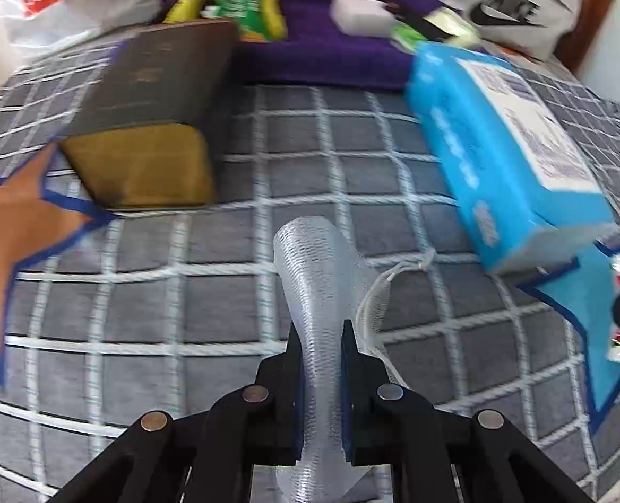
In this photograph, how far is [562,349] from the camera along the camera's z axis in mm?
145

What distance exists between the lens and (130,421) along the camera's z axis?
0.115 m

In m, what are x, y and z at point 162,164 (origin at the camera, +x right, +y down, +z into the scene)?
(-0.070, -0.041, 0.139)

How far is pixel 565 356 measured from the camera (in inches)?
5.65

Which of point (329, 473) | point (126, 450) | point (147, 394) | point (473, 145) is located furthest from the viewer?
point (473, 145)

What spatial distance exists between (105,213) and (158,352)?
9.1cm

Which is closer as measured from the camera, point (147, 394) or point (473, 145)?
point (147, 394)

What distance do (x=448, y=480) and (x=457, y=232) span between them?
0.510 ft

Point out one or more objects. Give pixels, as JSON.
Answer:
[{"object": "translucent mesh drawstring pouch", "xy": [319, 282]}]

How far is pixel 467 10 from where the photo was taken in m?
0.314

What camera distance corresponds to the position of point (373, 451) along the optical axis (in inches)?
2.45

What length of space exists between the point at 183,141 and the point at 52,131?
18.2 cm

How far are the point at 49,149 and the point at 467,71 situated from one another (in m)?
0.307

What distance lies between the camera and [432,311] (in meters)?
0.152

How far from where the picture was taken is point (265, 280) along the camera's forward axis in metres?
0.155

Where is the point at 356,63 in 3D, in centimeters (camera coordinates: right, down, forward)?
(3.4, -13.9, 21.1)

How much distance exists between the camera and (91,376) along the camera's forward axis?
12.0 centimetres

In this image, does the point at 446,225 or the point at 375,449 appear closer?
the point at 375,449
